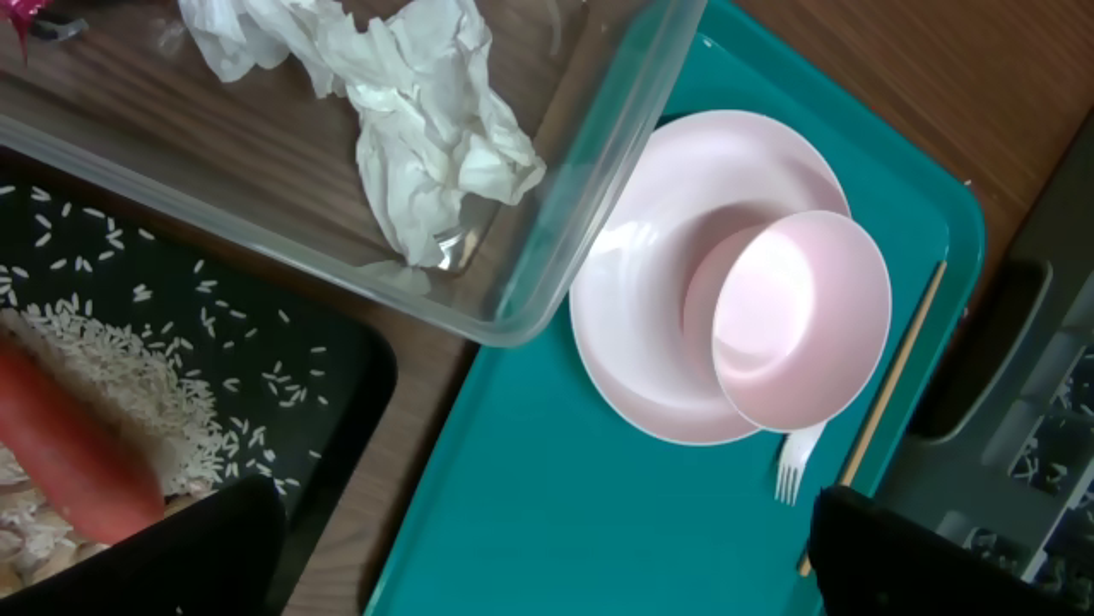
- If fog creeps into the image from the top edge, which of the white fork at (x=792, y=462) or the tissue at (x=447, y=148) is swallowed first?
- The tissue
- If things can only be pushed leftward in the camera's view, which of the white fork at (x=792, y=462) or the carrot at (x=96, y=481) should be pushed to widen the gap between them?
- The carrot
- Which direction would be a mistaken instruction for sliding from the tissue at (x=447, y=148) over to the carrot at (x=96, y=481) in this image, right or left?
- Right
- Pushing the tissue at (x=447, y=148) over toward the white fork at (x=792, y=462): right or left, camera view?
- Right
